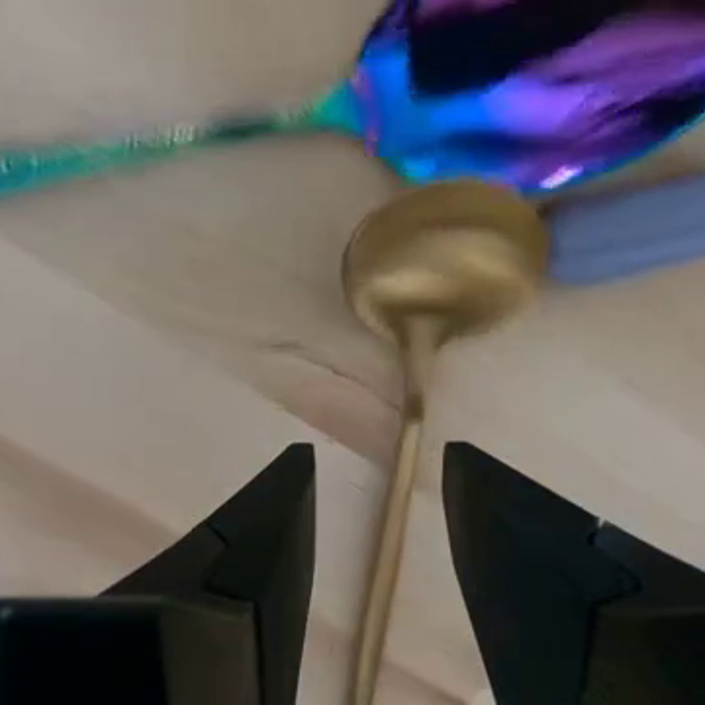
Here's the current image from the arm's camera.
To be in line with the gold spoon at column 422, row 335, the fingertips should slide 8 mm to the right.
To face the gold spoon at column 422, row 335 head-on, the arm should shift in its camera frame up.
